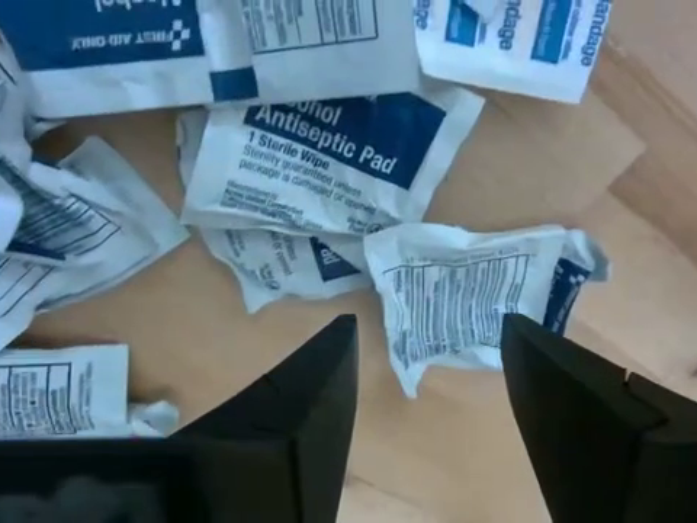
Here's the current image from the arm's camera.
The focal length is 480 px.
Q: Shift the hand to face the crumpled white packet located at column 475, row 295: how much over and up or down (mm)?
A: right by 9 mm, up by 5 mm
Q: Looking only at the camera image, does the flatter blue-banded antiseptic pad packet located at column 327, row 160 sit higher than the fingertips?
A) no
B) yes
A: B
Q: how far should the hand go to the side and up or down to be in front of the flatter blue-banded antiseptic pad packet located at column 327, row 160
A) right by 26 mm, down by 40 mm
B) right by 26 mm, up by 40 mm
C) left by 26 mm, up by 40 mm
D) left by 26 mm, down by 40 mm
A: C
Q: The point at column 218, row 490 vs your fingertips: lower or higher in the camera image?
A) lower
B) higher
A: A
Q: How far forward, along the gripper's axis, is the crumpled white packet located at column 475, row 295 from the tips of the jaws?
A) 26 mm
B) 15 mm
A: B
